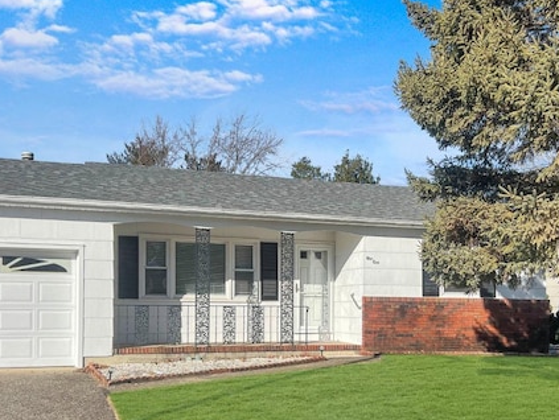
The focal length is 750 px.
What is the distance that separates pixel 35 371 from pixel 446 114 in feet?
29.6

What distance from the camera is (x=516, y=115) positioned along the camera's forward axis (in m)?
10.9

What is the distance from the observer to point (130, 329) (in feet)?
52.5

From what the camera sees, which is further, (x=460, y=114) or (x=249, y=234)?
(x=249, y=234)

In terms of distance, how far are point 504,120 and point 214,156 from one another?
28.7 meters

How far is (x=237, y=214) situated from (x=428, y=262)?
4.07 meters

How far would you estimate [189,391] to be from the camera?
11.0 m

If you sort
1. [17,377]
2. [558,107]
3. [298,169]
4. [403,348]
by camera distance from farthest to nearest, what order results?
1. [298,169]
2. [403,348]
3. [17,377]
4. [558,107]

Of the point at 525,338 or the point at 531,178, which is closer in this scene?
the point at 531,178

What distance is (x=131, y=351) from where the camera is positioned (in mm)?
14653

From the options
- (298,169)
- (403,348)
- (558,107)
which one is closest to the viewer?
(558,107)

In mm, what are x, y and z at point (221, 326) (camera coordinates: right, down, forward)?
(-1292, 2600, 16678)

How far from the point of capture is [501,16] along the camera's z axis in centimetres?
1396

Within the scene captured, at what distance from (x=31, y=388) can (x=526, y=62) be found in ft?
31.5

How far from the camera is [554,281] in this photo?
2215 cm

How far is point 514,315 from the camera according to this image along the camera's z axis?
17367 mm

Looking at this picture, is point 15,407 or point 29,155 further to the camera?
point 29,155

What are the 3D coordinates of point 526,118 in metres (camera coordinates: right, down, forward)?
(3.53, -1.31, 10.80)

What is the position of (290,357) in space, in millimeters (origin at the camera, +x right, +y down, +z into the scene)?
(216, 3010, 15268)

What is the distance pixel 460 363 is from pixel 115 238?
7513 mm

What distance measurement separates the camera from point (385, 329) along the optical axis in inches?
638

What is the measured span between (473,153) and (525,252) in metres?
3.75

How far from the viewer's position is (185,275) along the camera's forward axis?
16.6 meters
